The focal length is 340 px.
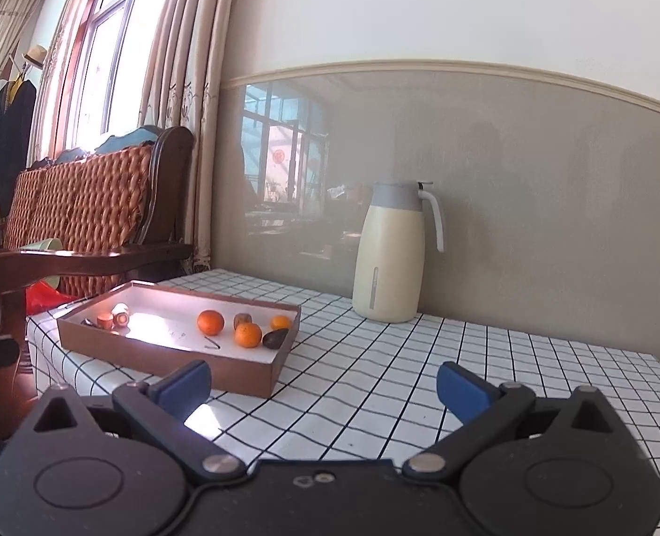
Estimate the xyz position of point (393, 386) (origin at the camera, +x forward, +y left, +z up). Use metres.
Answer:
(0.429, -0.082, -0.153)

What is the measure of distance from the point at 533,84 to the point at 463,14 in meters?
0.249

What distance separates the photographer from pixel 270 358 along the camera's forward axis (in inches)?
18.75

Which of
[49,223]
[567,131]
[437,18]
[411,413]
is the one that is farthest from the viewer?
[49,223]

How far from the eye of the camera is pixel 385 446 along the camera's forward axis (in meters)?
0.310

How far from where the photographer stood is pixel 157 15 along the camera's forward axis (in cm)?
90.7

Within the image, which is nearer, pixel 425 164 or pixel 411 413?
pixel 411 413

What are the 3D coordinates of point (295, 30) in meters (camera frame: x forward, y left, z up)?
(0.824, 0.096, 0.677)

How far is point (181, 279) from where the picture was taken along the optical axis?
0.813 meters

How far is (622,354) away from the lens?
530 mm

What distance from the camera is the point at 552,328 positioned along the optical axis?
0.641 meters

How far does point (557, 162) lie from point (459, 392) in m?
0.707

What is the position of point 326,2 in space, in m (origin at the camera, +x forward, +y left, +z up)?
(0.772, 0.007, 0.750)

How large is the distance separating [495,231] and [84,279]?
1.135m

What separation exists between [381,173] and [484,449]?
0.759 m

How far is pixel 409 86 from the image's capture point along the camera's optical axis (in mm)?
712

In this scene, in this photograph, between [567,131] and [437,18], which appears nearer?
[567,131]

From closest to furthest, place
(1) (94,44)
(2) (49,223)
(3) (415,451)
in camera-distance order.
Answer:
(3) (415,451), (2) (49,223), (1) (94,44)

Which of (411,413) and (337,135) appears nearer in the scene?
(411,413)

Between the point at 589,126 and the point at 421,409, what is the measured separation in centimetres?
67.6

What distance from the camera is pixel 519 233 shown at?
65.7 cm

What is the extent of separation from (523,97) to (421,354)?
0.584m

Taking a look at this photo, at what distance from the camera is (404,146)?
74.1cm
